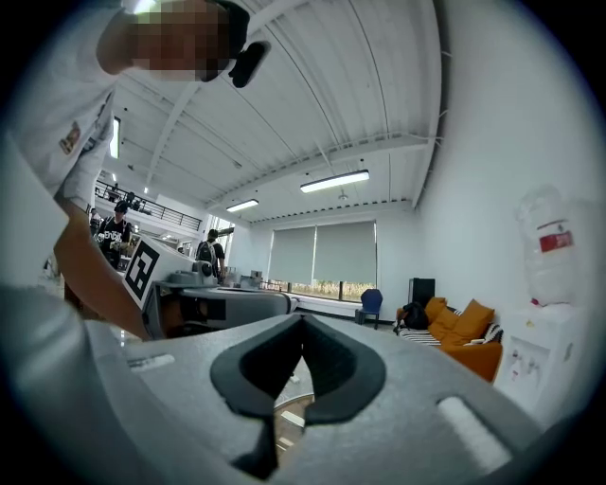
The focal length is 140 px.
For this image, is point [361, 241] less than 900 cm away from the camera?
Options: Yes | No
Yes
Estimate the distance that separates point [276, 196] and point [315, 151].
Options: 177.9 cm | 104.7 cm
177.9 cm
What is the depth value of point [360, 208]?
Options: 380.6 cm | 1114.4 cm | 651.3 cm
380.6 cm
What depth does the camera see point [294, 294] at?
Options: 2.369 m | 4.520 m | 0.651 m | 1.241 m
4.520 m
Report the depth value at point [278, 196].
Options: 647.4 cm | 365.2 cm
365.2 cm
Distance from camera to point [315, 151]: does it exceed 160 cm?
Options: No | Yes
Yes
